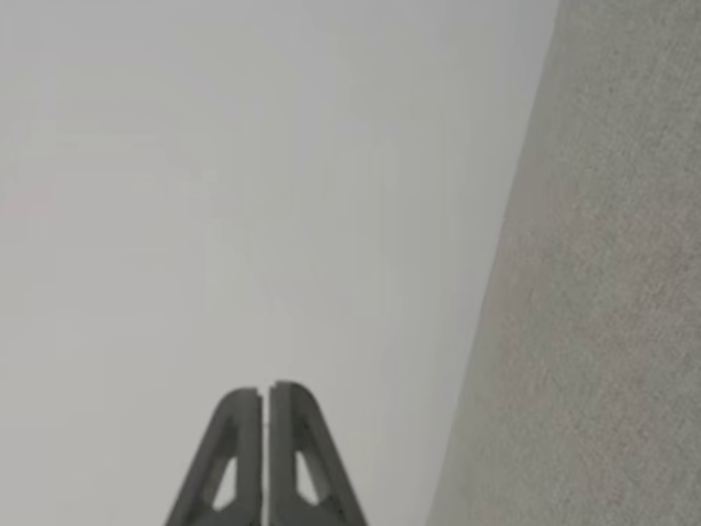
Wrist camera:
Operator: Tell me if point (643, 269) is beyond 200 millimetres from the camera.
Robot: yep
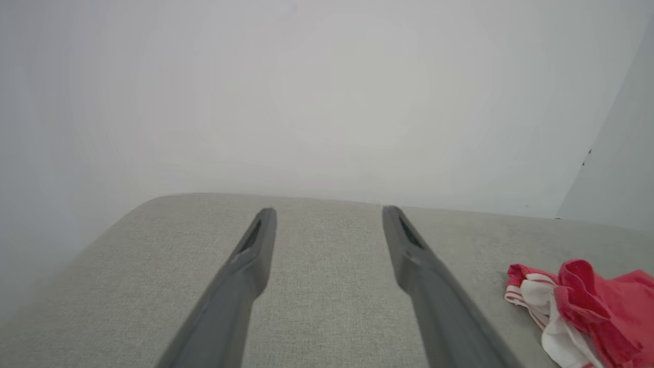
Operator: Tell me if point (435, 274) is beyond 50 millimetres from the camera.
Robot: yep
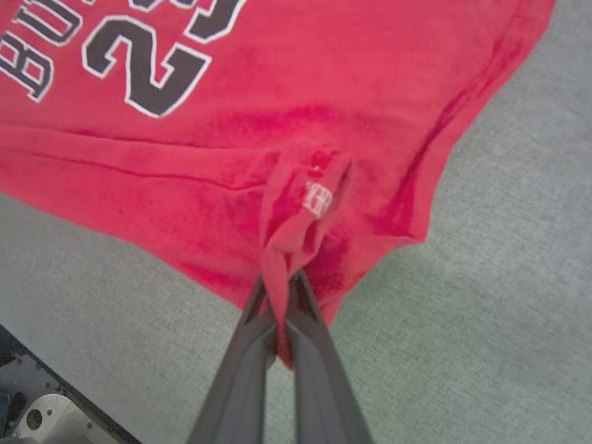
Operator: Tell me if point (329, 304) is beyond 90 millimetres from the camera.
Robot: yep
